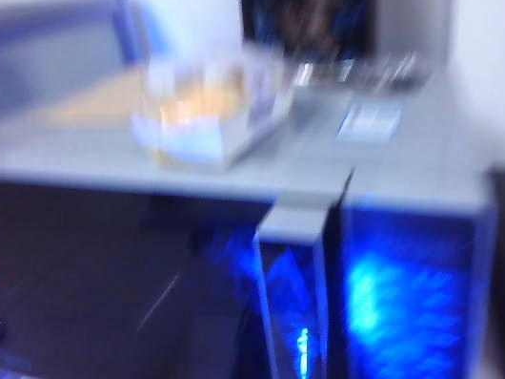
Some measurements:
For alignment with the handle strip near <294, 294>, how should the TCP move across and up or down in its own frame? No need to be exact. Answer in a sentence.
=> Aligning the claw with the handle strip near <294, 294> in the tool frame takes 0.01 meters right and 0.12 meters down.
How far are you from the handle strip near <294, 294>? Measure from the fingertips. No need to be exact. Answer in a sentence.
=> The gap from the gripper tips to the handle strip near <294, 294> is around 0.16 meters.
